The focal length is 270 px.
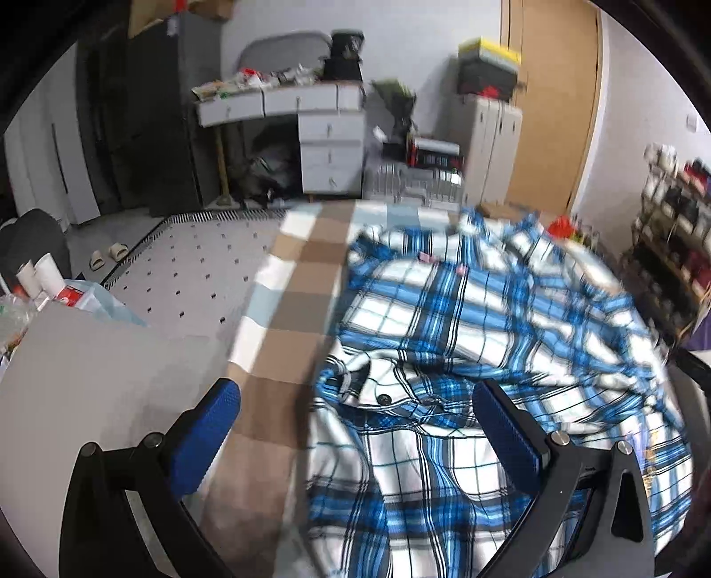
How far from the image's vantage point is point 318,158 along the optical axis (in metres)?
1.264

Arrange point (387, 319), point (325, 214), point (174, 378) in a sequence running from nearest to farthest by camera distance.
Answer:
point (174, 378), point (387, 319), point (325, 214)

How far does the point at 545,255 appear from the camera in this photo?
14.87 inches

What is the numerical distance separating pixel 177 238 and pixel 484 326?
151.0cm

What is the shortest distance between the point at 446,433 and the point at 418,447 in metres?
0.031

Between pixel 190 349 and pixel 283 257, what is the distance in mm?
197

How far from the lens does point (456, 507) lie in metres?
0.149

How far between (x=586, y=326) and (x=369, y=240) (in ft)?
1.063

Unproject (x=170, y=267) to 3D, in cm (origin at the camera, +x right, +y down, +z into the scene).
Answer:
(-84.9, -17.4, 104.9)

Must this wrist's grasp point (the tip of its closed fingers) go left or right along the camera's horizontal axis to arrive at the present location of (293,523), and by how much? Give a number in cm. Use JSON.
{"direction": "left", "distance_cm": 4.4}

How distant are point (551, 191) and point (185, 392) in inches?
93.06

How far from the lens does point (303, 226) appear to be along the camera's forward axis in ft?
1.415

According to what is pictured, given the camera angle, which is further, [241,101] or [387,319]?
[241,101]

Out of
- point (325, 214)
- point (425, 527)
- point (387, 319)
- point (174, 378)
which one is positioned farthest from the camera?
point (325, 214)

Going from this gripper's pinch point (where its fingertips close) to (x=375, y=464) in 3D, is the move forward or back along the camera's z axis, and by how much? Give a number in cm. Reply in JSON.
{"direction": "forward", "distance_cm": 5.2}

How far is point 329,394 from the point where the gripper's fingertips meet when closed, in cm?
7.6

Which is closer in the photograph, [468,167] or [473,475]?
[473,475]

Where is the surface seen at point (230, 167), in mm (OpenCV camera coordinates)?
(-766, -846, 1408)

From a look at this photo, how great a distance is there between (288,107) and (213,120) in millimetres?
410

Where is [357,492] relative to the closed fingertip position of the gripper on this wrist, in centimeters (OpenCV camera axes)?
(0.2, 8.9, 2.2)

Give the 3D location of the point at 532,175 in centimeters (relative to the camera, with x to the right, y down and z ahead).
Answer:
(128.8, -95.0, 154.7)

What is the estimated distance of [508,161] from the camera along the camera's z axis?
44.14 inches

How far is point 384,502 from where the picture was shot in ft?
0.492

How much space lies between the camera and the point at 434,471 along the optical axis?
17.1 cm

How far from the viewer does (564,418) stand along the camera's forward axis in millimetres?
203

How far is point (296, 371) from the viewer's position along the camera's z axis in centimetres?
24.6

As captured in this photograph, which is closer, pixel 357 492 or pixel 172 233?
pixel 357 492
